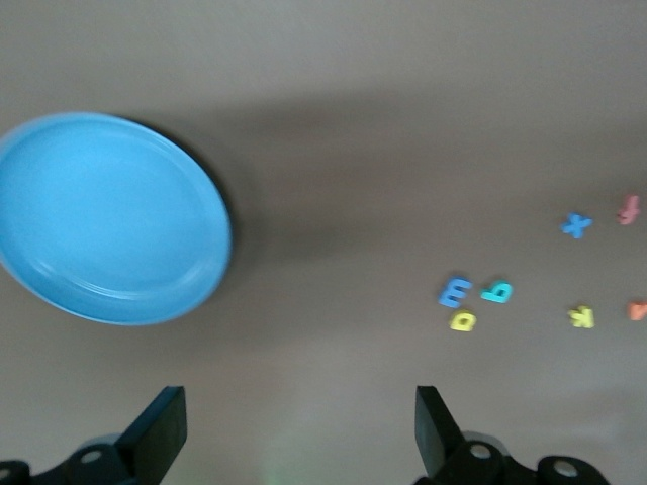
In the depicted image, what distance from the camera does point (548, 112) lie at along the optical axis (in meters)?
0.360

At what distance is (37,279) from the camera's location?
0.353m

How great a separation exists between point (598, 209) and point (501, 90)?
17.9cm

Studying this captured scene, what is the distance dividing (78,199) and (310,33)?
244mm

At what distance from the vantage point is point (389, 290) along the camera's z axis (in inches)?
16.88

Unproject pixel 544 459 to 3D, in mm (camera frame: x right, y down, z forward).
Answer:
(57, 55, 101)

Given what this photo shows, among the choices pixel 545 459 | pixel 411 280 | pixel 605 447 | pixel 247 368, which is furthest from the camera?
pixel 605 447

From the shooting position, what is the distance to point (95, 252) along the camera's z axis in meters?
0.364

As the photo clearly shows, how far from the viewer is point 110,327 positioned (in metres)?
0.410

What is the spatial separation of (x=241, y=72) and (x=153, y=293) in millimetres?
226

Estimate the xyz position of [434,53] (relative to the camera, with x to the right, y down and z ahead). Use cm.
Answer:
(9.0, -16.3, 32.7)

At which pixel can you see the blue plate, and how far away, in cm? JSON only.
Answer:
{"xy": [106, 218], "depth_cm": 35.2}

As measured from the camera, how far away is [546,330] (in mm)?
485

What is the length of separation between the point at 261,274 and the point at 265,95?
173 millimetres

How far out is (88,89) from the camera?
0.310 metres

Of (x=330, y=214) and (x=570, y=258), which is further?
(x=570, y=258)

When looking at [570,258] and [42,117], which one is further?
[570,258]

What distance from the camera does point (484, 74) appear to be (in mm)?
339
